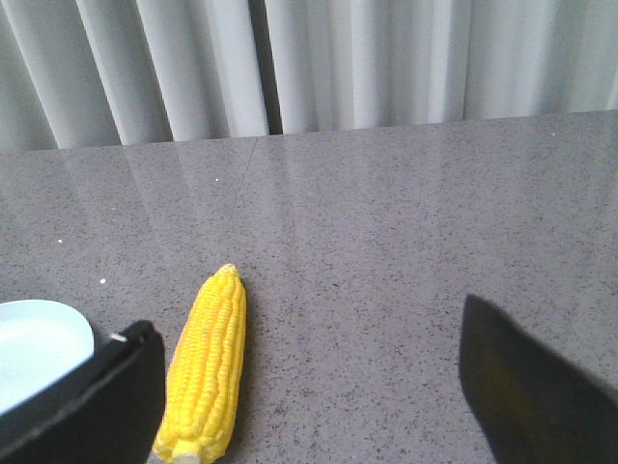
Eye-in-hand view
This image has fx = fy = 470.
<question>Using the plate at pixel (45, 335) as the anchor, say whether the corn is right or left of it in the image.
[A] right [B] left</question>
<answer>[A]</answer>
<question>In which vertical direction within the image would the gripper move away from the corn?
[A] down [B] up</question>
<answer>[B]</answer>
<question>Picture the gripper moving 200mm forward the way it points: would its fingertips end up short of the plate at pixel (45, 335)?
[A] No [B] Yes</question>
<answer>[B]</answer>
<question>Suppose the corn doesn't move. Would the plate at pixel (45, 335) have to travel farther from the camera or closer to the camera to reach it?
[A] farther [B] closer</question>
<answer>[B]</answer>
